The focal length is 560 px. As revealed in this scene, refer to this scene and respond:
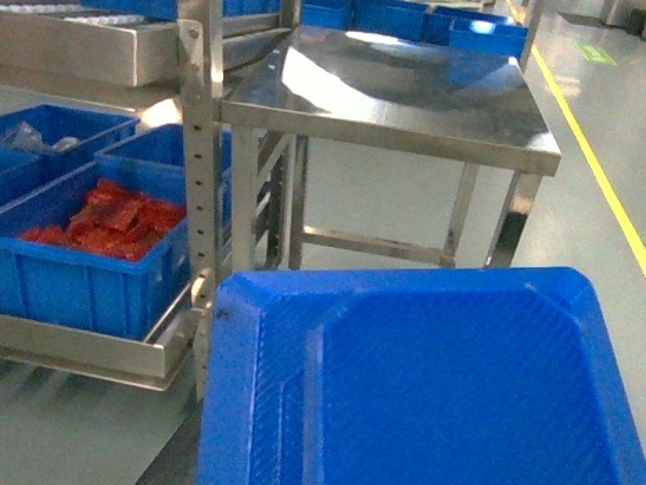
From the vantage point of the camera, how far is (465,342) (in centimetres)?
6.5

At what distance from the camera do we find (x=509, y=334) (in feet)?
0.214

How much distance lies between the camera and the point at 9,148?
143.0 cm

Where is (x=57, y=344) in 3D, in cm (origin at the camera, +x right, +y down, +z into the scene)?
(-49.4, 19.1, 105.0)

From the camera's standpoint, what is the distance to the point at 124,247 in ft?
3.935

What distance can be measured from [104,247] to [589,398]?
48.73 inches

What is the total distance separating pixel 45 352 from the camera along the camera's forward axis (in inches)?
41.86

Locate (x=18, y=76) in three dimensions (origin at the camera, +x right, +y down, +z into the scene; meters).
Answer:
(-0.413, -0.225, 0.777)

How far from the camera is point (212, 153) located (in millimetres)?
928

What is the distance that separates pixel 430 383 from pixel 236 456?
2.4 cm

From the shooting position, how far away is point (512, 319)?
0.066 meters

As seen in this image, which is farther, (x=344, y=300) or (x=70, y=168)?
(x=70, y=168)

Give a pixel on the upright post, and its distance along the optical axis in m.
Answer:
[204, 122], 0.904 m

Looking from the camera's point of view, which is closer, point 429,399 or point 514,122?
point 429,399

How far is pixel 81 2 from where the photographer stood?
130.5cm

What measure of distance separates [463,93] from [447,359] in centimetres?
109.0

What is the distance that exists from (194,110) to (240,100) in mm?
79

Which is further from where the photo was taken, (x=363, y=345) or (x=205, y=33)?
(x=205, y=33)

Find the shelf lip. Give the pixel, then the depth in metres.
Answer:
(36, 337), 1.050 metres
